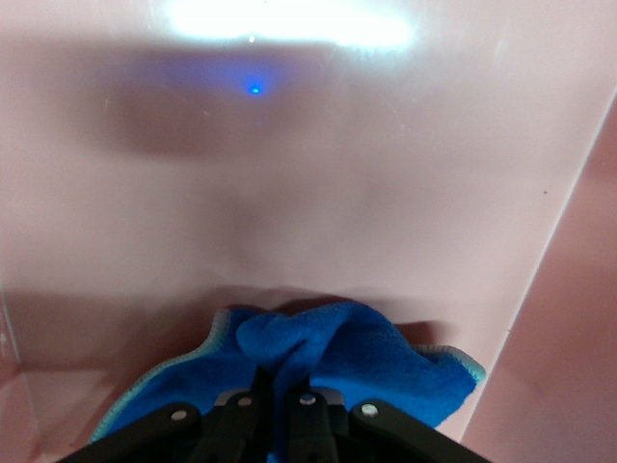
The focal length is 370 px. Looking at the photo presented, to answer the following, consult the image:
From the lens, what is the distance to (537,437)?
0.516 feet

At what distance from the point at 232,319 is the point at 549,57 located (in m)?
0.149

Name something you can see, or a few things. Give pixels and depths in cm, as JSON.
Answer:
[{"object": "pink bin", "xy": [290, 193], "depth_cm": 13.6}, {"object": "bunched blue cloth", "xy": [337, 356], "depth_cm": 13.8}]

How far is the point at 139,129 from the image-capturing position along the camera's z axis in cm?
12.2

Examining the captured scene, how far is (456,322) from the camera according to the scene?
170mm

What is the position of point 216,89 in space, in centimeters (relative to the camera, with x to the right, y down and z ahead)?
(-3.0, -4.6, 11.9)

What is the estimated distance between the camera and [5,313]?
14.8cm

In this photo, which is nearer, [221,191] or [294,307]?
[221,191]

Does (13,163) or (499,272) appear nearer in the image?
(13,163)

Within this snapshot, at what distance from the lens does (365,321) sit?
15.0cm

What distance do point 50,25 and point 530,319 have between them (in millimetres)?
206

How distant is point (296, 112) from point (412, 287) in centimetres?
8.7

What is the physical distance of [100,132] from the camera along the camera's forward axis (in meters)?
0.122

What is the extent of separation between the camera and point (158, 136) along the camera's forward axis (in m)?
0.124

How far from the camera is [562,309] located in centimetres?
14.8

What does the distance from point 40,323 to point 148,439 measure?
0.089 metres

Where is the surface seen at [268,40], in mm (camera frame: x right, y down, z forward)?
(-13, -59, 114)
